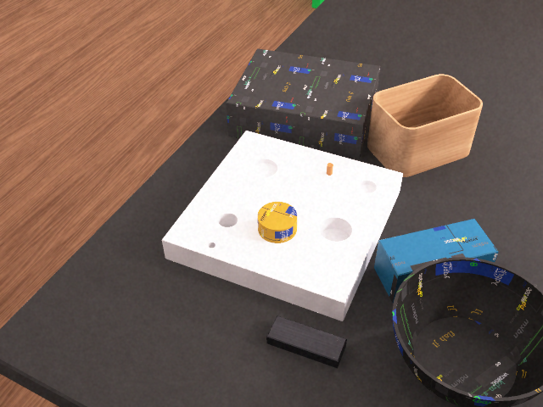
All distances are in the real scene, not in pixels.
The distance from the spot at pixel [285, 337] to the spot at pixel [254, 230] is 11.2 cm.
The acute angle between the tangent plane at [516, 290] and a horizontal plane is 74 degrees.
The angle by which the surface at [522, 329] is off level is 62 degrees.
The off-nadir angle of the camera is 46 degrees.
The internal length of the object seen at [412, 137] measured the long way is 9.9 cm.
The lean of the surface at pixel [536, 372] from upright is 27 degrees.
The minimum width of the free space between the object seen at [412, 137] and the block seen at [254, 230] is 2.3 cm.
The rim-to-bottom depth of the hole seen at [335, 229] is 1.5 cm.
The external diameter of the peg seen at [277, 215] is 3.7 cm.
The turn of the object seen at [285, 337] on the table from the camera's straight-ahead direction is 67 degrees.
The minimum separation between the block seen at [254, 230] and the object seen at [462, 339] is 4.3 cm.
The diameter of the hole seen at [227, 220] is 1.9 cm.
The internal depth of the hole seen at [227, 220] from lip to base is 1.6 cm.
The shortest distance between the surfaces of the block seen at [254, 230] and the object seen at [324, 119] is 1.6 cm.
